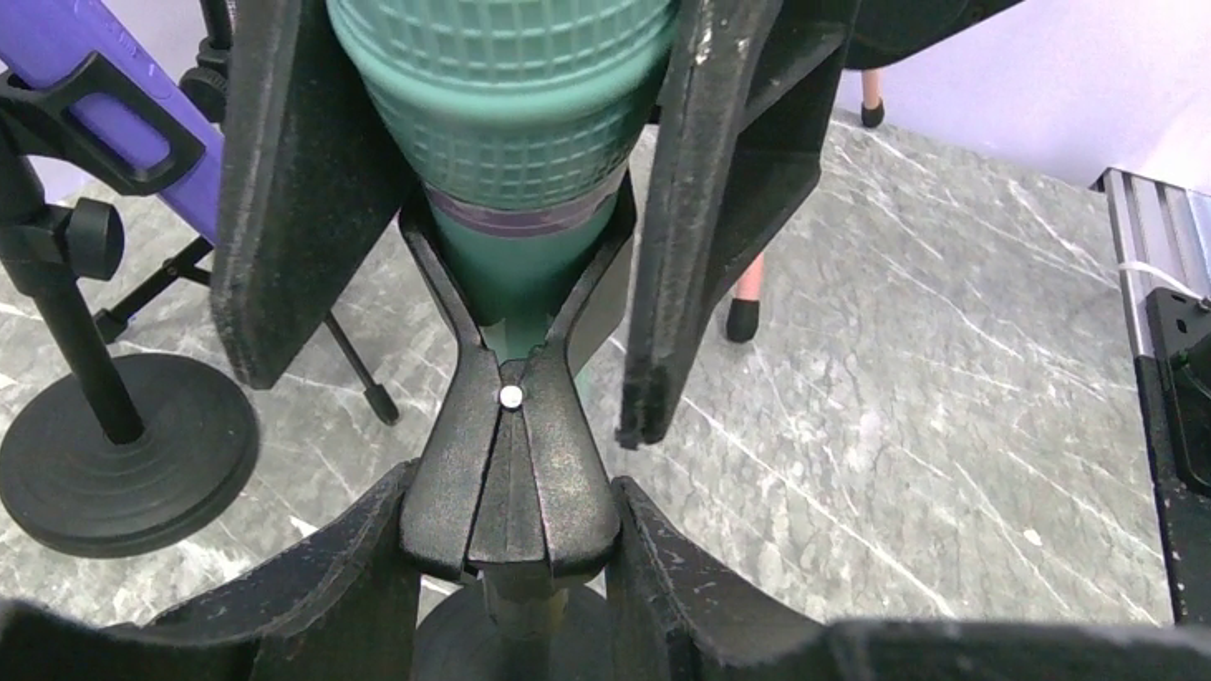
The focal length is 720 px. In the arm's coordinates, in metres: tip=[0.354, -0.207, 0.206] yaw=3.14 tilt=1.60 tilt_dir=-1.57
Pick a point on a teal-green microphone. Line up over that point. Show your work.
Teal-green microphone: at (509, 82)
Going straight down, the gripper lands at: (520, 486)
Error right in the picture: about -0.005 m
Error up in the picture: about -0.006 m (measured in the arm's xy plane; from this camera angle, the point appears above the landing spot)
Picture right, in the arm's axes = (cos(yaw), sin(yaw)) = (cos(3.14), sin(3.14)) = (-1.000, 0.002)
Picture up, in the arm's axes = (-sin(yaw), cos(yaw)) = (-0.002, -1.000)
Move = error right * picture right + error up * picture up = -0.005 * (-1.000, 0.002) + (-0.006) * (-0.002, -1.000) = (0.005, 0.006) m
New position = tip + move = (0.354, -0.207) + (0.005, 0.006) = (0.359, -0.201) m
Length of the move = sqrt(0.005^2 + 0.006^2) = 0.008 m
Lined up to begin with (within 0.02 m)? 0.008 < 0.02, so yes
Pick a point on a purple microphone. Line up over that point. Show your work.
Purple microphone: at (42, 33)
Going straight down, the gripper lands at: (520, 486)
Error right in the picture: about -0.142 m
Error up in the picture: about 0.127 m
Picture right, in the arm's axes = (cos(yaw), sin(yaw)) = (cos(3.14), sin(3.14)) = (-1.000, 0.002)
Picture up, in the arm's axes = (-sin(yaw), cos(yaw)) = (-0.002, -1.000)
Move = error right * picture right + error up * picture up = -0.142 * (-1.000, 0.002) + 0.127 * (-0.002, -1.000) = (0.142, -0.127) m
New position = tip + move = (0.354, -0.207) + (0.142, -0.127) = (0.496, -0.334) m
Length of the move = sqrt(0.142^2 + (-0.127)^2) = 0.191 m
Lined up to begin with (within 0.02 m)? 0.191 >= 0.02, so no
